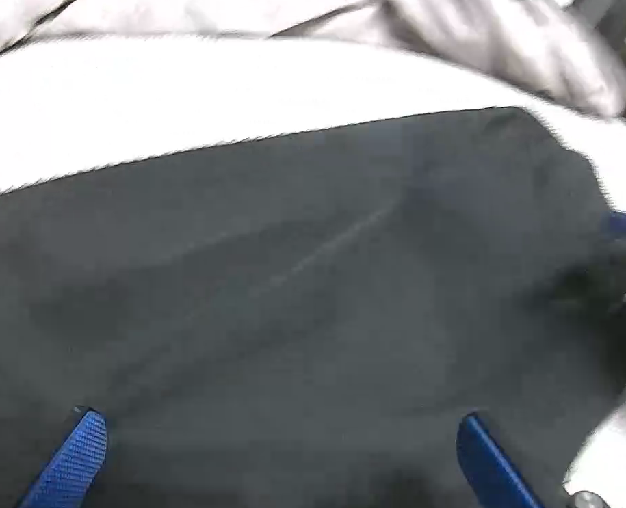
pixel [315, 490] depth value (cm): 15.6
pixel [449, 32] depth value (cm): 52.9
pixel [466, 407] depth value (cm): 19.8
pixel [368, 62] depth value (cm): 54.0
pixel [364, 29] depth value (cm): 54.7
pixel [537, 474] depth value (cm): 7.9
